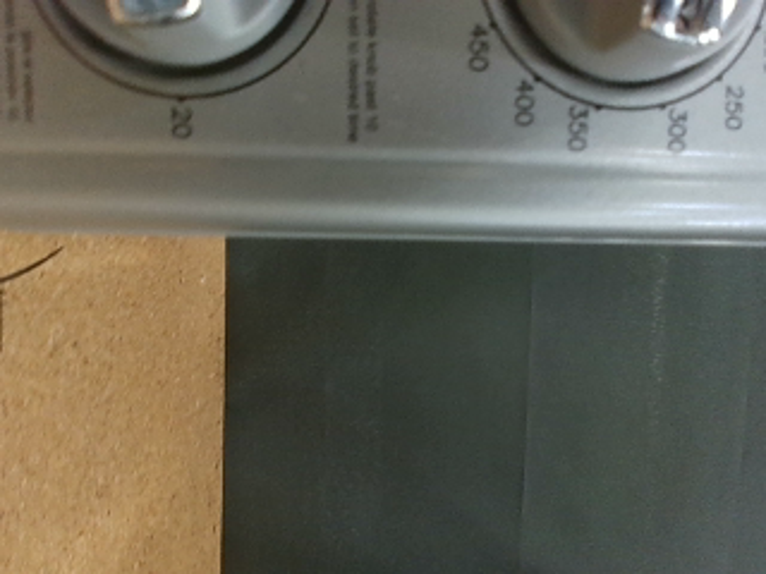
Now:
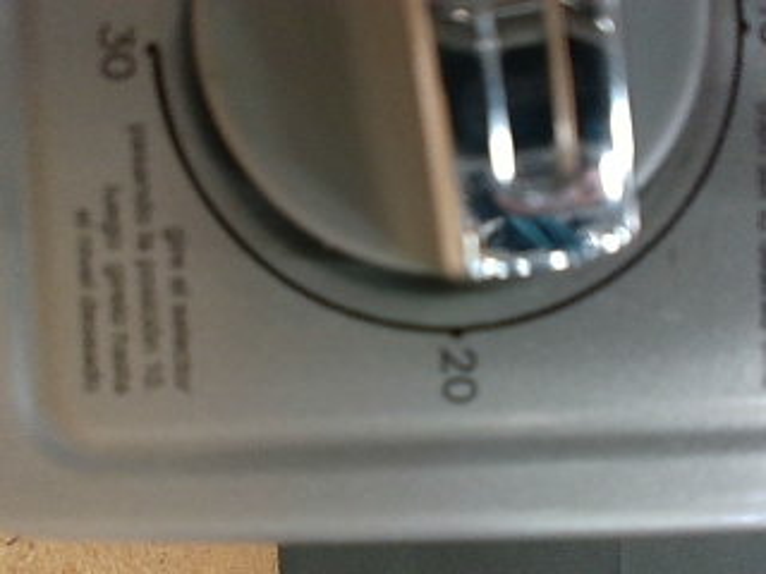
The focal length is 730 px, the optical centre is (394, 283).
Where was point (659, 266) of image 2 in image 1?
[294, 69]
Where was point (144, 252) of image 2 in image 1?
[10, 43]
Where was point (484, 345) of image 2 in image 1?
[197, 106]
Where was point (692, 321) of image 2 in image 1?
[311, 101]
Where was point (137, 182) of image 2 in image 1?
[8, 5]
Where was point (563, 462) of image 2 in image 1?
[238, 175]
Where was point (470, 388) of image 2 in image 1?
[188, 130]
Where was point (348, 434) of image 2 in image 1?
[119, 152]
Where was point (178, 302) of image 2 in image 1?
[27, 72]
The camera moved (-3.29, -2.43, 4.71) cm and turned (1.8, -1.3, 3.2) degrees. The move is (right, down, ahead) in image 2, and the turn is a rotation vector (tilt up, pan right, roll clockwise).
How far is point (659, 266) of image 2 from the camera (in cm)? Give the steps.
Match in image 1: (294, 69)
Lens distortion: small
Without the rotation = (294, 69) rotated by (-1.8, 1.3, -3.2) degrees = (301, 100)
Shift in x = 301 - 659 = -358 px
Pixels from centre = 301 - 394 = -93 px
Depth = (focal length * move right - pixels from centre * move ahead) / shift = (730 * (-3.29) - (-93) * 4.71) / (-358) = (-2401.7 - (-438.03)) / (-358) = -1963.67 / (-358) = 5.5 cm
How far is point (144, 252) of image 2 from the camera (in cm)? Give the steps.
Match in image 1: (10, 43)
Lens distortion: small
Without the rotation = (10, 43) rotated by (-1.8, 1.3, -3.2) degrees = (22, 92)
Shift in y = 92 - 252 = -160 px
Pixels from centre = 92 - 283 = -191 px
Depth = (focal length * move down - pixels from centre * move ahead) / shift = (730 * (-2.43) - (-191) * 4.71) / (-160) = (-1773.9 - (-899.61)) / (-160) = -874.29 / (-160) = 5.5 cm
